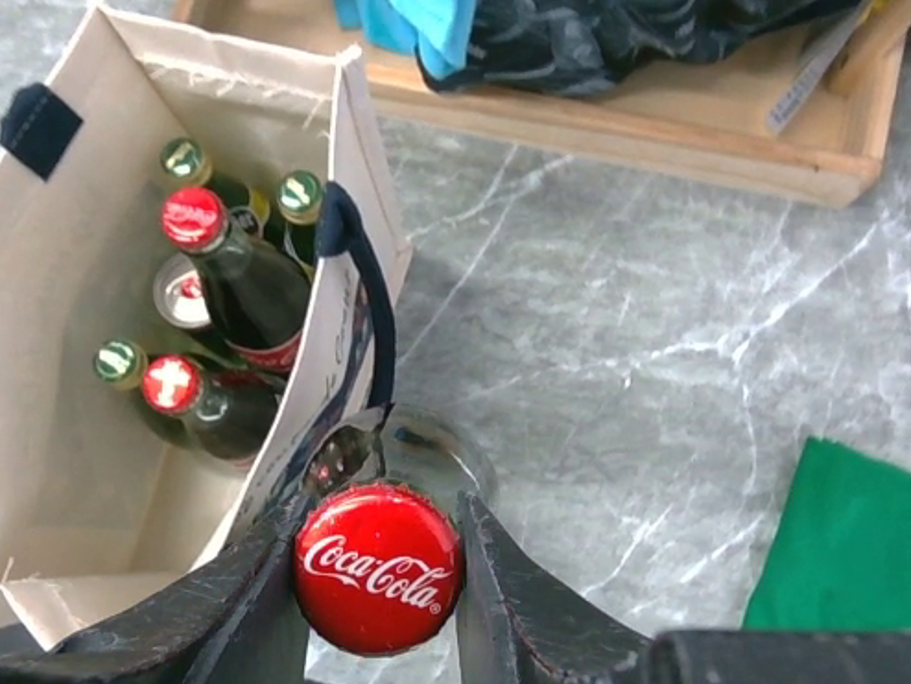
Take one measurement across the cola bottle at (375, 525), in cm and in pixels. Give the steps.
Real size: about 2.4 cm
Edges: (317, 505), (461, 557)
Apparent size = sqrt((461 - 317)^2 + (557 - 505)^2) = 153 px
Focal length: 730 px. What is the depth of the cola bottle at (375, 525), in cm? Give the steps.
Depth = focal length * real size / apparent size = 730 * 2.4 / 153 = 11.5 cm
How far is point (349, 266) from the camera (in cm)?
35.8
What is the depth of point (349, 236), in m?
0.339
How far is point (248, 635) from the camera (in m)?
0.077
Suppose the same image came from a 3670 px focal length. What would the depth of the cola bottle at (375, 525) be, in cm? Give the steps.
Depth = focal length * real size / apparent size = 3670 * 2.4 / 153 = 57.6 cm
